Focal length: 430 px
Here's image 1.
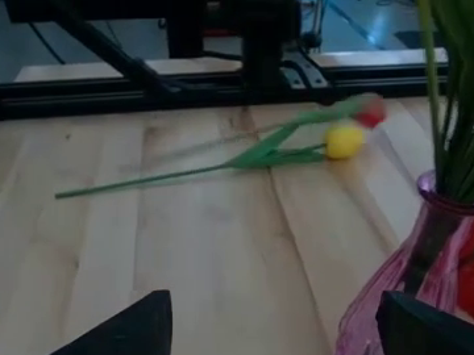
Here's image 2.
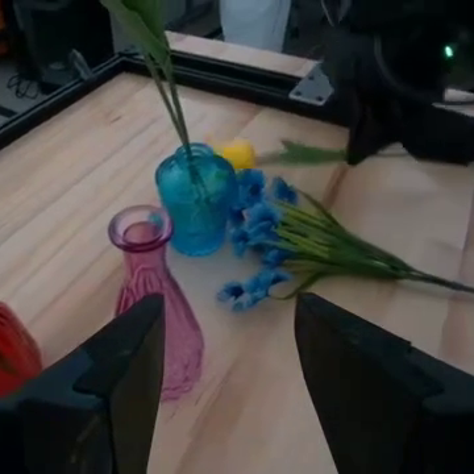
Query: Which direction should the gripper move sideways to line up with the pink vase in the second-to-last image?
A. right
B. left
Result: A
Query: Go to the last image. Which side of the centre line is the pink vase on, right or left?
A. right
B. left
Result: B
